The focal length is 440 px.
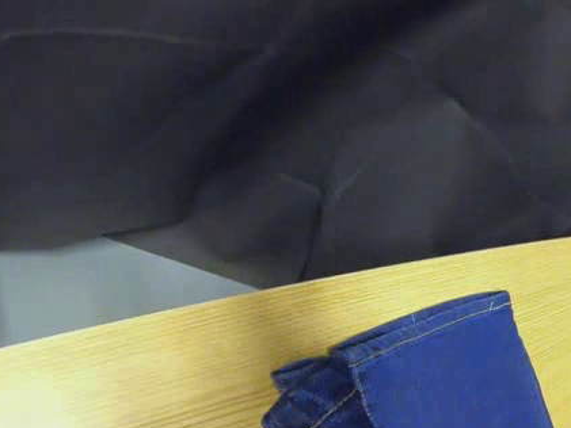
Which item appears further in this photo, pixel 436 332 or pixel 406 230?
pixel 406 230

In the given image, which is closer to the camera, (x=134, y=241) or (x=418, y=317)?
(x=418, y=317)

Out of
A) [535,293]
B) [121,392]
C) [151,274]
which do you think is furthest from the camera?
[151,274]

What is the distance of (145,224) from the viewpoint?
3.291 feet

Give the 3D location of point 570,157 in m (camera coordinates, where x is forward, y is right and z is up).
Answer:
(0.562, 0.417, 0.125)

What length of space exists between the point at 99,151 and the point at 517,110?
65.3 centimetres

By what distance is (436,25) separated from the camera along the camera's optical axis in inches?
21.91

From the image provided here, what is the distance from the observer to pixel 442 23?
1.816 ft

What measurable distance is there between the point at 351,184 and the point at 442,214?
182 mm

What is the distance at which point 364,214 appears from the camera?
83.0cm

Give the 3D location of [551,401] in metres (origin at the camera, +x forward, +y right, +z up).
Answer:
(0.349, 0.275, -0.214)

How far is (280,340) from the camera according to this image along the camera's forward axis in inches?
11.62

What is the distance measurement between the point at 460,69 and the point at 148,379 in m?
0.620

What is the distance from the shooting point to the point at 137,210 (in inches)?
36.40

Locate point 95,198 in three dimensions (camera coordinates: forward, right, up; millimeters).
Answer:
(818, -380, 58)

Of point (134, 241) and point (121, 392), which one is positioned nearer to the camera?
point (121, 392)

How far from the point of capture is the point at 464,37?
567 millimetres

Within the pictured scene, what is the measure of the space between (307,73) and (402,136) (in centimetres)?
20.6

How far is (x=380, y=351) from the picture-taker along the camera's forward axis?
0.311 metres

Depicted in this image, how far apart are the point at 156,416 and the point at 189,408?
23 mm

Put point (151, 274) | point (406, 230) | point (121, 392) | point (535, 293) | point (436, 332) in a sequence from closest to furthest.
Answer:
point (121, 392) < point (436, 332) < point (535, 293) < point (406, 230) < point (151, 274)

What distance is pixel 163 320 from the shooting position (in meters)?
0.278
